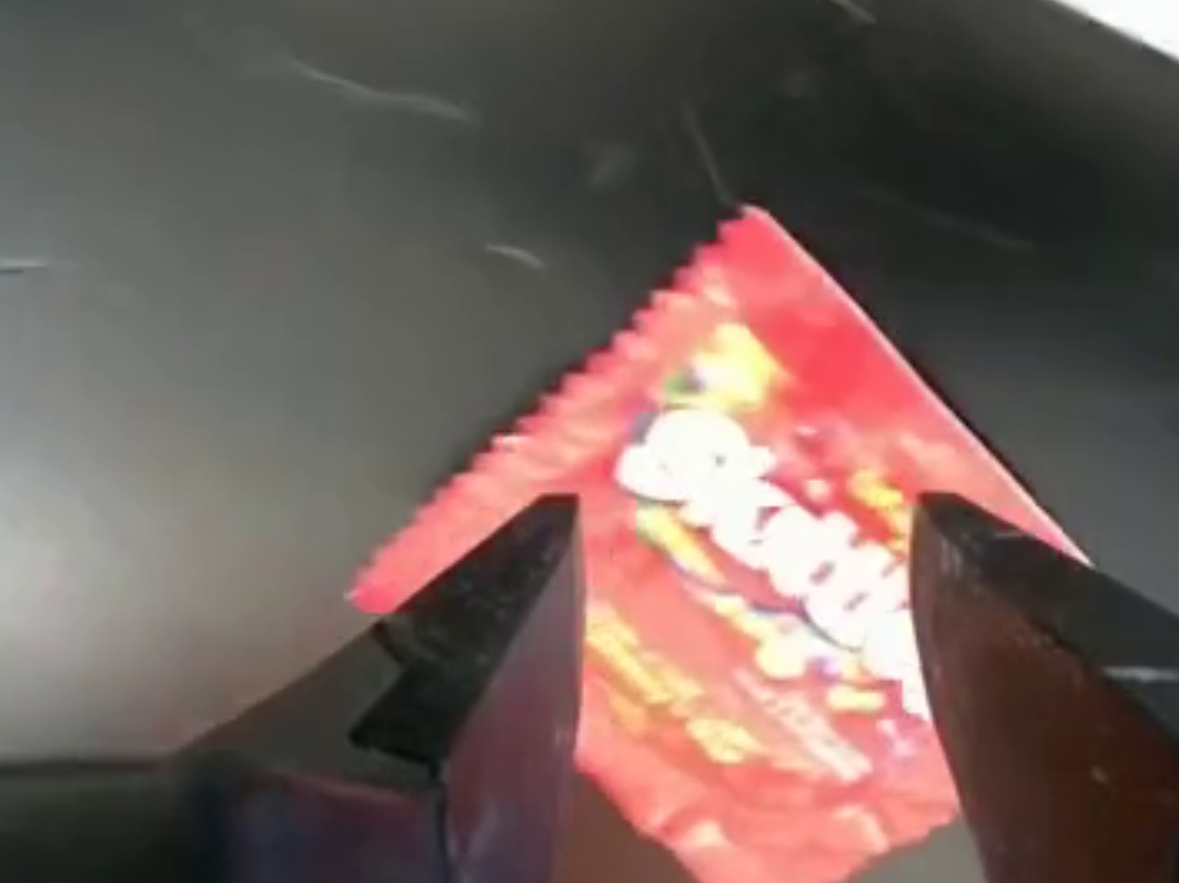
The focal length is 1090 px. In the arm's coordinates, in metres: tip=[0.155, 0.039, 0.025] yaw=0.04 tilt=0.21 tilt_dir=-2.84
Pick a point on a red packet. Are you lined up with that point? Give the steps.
Red packet: pixel (731, 561)
Where the gripper would land: (789, 416)
Offset right in the image ≈ -0.007 m
Offset up in the image ≈ -0.021 m
Image right, in the arm's axes = (cos(yaw), sin(yaw)) = (cos(0.04), sin(0.04)) = (0.999, 0.040)
Image up, in the arm's axes = (-sin(yaw), cos(yaw)) = (-0.040, 0.999)
Move = offset right × image right + offset up × image up = -0.007 × (0.999, 0.040) + (-0.021) × (-0.040, 0.999) = (-0.006, -0.021) m
New position = tip + move = (0.155, 0.039) + (-0.006, -0.021) = (0.149, 0.018) m
Distance to move = √((-0.006)² + (-0.021)²) = 0.022 m
Lined up (within 0.02 m)? 0.022 ≥ 0.02, so no
